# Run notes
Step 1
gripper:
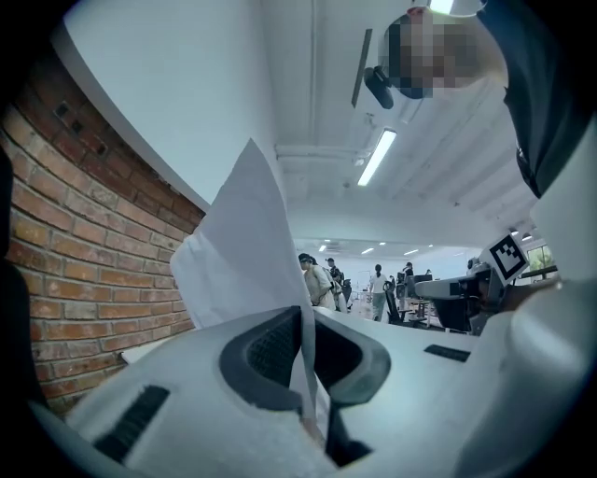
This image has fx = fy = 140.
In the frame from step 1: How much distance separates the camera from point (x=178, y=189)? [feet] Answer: 1.7
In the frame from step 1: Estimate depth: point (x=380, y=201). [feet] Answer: 11.2
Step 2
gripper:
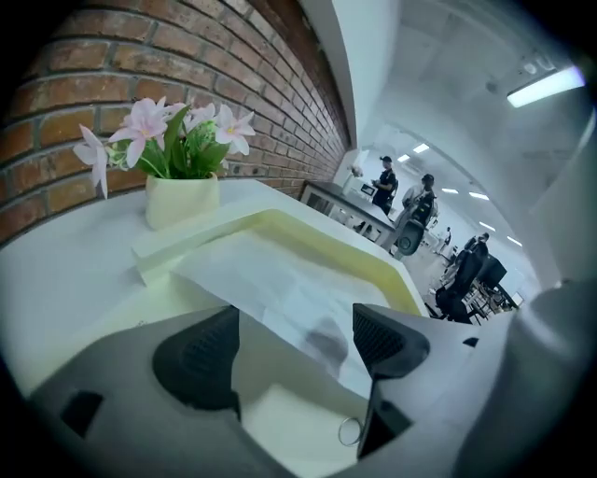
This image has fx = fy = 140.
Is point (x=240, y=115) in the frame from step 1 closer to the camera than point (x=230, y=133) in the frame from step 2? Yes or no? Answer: No
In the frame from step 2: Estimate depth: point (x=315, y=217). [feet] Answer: 1.5
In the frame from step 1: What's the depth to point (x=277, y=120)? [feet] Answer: 5.5
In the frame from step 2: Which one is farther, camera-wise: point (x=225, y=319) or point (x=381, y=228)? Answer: point (x=381, y=228)
